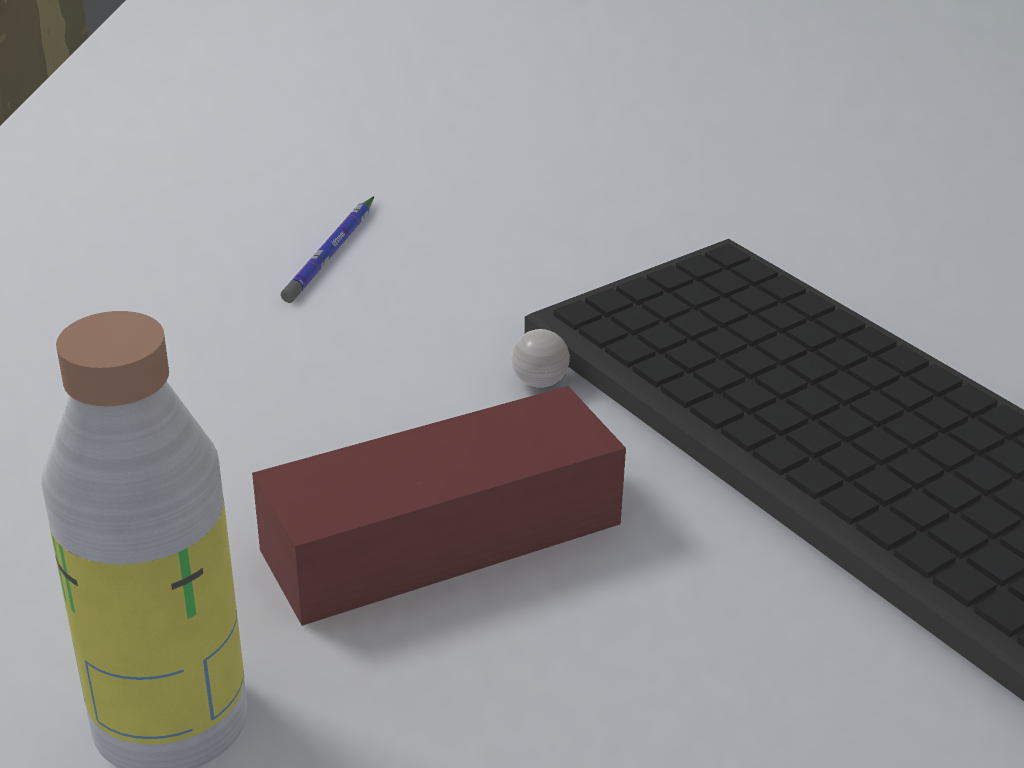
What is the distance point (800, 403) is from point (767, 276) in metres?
0.107

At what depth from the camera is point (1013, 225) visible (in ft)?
2.693

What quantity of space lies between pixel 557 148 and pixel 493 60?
13.6 centimetres

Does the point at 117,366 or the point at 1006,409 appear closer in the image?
the point at 117,366

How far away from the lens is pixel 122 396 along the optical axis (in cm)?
42.7

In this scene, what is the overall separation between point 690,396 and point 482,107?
347 mm

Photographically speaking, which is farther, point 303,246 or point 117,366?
point 303,246

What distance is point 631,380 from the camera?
0.667 meters

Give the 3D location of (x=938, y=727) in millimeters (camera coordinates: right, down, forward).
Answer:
(146, 117, 521)

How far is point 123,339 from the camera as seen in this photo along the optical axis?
1.420ft

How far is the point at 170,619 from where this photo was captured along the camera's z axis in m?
0.462

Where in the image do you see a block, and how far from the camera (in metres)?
(437, 502), 0.557 metres

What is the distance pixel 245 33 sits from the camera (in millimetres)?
1029

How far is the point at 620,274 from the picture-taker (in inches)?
30.35

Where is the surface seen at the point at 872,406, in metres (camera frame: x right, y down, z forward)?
(0.153, 0.010, 0.648)

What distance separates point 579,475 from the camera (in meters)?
0.582

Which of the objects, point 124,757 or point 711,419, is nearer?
point 124,757

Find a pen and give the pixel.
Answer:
(325, 252)

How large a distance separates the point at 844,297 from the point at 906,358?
0.272ft
